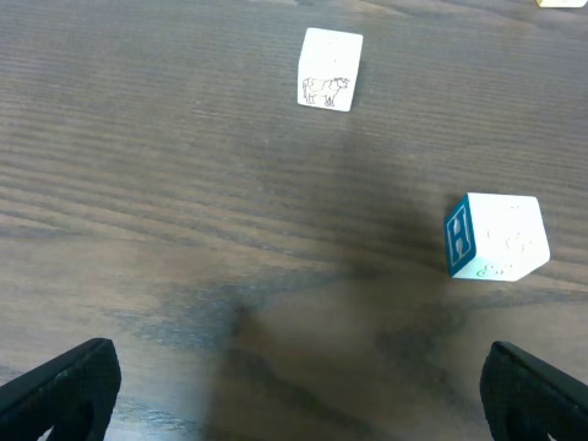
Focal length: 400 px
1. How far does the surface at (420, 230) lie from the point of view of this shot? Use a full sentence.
The range from the camera to the surface at (420, 230) is 7.8 inches.
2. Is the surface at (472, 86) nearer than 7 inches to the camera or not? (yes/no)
no
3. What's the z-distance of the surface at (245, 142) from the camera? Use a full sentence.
Looking through the camera, the surface at (245, 142) is about 8.6 inches away.
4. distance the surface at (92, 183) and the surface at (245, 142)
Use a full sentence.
The estimated distance from the surface at (245, 142) to the surface at (92, 183) is 3.2 inches.
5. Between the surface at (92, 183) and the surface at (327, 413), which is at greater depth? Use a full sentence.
Between the surface at (92, 183) and the surface at (327, 413), the more distant from the lens is the surface at (92, 183).
